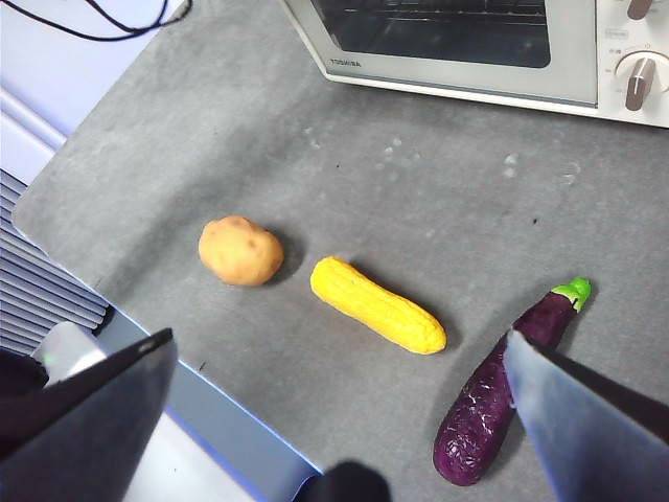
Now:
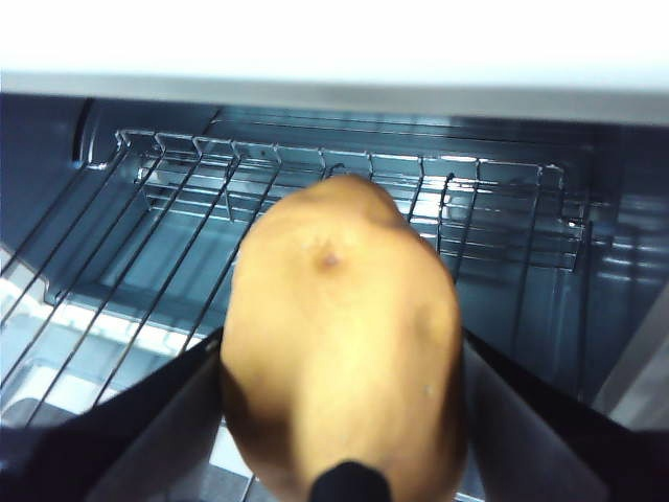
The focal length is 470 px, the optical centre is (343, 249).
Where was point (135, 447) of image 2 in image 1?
on the gripper
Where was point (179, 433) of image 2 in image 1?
on the gripper
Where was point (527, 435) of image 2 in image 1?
on the gripper
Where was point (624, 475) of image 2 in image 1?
on the gripper
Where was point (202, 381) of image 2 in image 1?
on the gripper
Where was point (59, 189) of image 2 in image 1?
out of view
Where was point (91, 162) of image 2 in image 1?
out of view
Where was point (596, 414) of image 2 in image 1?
on the gripper
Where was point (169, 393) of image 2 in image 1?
on the gripper
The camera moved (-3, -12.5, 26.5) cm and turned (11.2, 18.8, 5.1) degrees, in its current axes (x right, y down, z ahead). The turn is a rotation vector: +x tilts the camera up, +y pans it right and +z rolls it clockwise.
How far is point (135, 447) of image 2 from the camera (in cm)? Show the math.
In image 1: it moves with the camera, so can't triangulate
Estimated depth ≈ 7.9 cm
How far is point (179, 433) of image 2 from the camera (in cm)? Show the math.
In image 1: it moves with the camera, so can't triangulate
Estimated depth ≈ 9.6 cm
